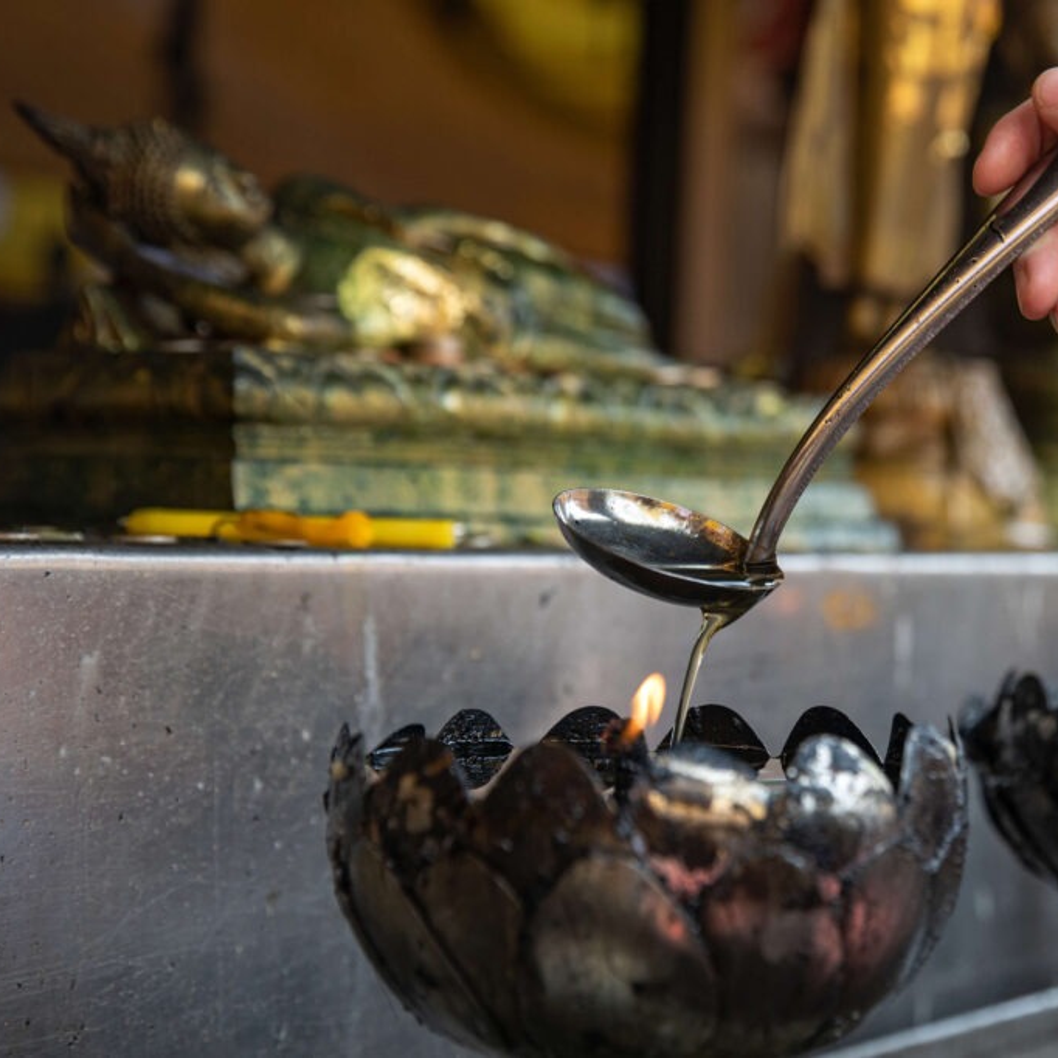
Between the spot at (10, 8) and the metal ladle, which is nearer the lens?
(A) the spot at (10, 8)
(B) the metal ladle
(B)
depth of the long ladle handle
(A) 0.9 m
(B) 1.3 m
(A)
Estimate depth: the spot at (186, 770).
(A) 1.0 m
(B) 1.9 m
(A)
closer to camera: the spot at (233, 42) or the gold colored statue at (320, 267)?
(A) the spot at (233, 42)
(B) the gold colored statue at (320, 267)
(B)
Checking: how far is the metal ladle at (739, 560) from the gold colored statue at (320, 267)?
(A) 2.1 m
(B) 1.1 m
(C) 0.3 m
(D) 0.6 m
(D)
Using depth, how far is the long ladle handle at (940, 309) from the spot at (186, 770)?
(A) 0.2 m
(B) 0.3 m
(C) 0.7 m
(B)
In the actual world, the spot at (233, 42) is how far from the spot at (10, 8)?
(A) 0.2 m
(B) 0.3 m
(A)
